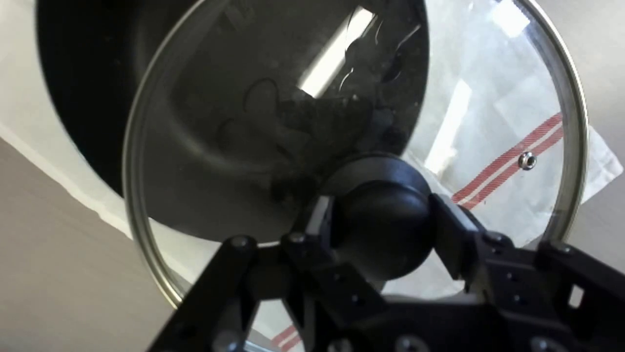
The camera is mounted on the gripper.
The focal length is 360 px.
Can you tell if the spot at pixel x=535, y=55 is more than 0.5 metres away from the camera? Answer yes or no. No.
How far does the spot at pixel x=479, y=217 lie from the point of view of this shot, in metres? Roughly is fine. About 0.36 metres.
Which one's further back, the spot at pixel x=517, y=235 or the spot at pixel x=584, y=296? The spot at pixel x=517, y=235.
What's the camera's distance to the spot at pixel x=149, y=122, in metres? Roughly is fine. About 0.19 metres.
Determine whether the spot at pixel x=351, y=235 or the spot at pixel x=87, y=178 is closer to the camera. The spot at pixel x=351, y=235.
